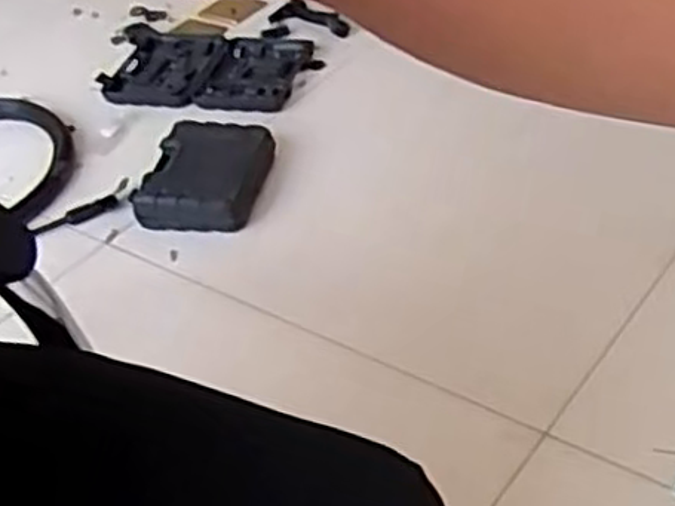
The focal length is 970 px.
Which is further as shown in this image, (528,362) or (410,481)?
(528,362)

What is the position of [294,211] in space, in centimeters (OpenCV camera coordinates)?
(-7.2, -6.8, 164.2)

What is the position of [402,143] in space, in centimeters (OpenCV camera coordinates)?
(11.9, -19.9, 179.5)

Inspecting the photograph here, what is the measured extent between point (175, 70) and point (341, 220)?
1.824 feet

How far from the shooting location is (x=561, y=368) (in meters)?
1.55

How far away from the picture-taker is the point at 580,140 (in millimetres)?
1680

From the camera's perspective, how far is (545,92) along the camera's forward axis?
11.11 inches

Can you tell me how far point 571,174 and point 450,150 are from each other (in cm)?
22.9

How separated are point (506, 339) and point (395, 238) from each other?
0.816ft

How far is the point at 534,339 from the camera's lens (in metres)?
1.59

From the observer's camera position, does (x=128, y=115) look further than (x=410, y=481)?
Yes

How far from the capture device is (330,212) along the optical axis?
1.65m

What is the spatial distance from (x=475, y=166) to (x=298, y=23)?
1.789ft

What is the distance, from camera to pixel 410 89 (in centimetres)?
190.8

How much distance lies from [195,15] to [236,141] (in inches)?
24.83

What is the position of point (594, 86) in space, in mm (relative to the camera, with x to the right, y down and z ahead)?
(70, -45, 267)

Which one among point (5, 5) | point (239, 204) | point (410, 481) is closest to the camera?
point (410, 481)

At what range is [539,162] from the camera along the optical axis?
1.72m

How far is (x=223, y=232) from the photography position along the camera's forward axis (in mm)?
1573

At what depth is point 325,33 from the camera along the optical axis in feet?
6.61

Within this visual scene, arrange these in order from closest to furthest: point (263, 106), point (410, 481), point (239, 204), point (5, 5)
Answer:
1. point (410, 481)
2. point (239, 204)
3. point (263, 106)
4. point (5, 5)

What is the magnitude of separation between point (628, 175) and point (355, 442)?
47.02 inches

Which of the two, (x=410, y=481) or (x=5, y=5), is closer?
(x=410, y=481)
